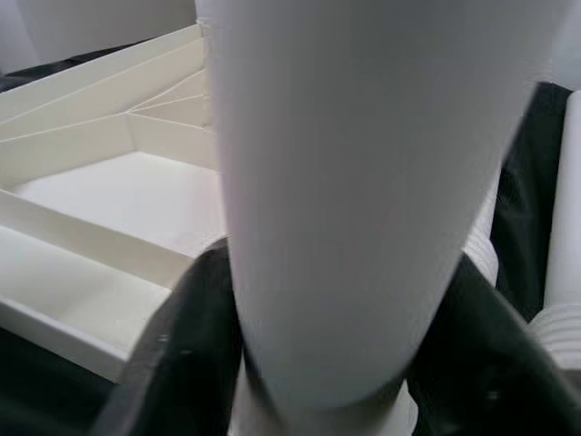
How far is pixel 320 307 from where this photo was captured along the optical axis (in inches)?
2.09

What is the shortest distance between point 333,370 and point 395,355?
0.41 inches

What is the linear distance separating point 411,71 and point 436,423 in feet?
0.183

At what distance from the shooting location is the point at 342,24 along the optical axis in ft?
0.141

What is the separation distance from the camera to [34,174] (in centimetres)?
27.6

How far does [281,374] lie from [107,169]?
271 millimetres

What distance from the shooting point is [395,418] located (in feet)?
0.226

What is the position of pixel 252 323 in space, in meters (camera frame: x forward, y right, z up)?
(0.060, -0.006, -0.018)

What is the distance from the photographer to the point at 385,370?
0.196 feet

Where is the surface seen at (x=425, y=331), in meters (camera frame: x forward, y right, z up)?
(0.061, 0.022, -0.020)

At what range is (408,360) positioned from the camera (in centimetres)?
6.2

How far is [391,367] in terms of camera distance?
0.197ft

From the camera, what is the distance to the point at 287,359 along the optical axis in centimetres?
5.9

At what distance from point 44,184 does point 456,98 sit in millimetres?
287

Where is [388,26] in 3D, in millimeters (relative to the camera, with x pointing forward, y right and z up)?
(43, 11, 22)

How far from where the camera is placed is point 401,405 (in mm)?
68

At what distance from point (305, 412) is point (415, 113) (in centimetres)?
5.2
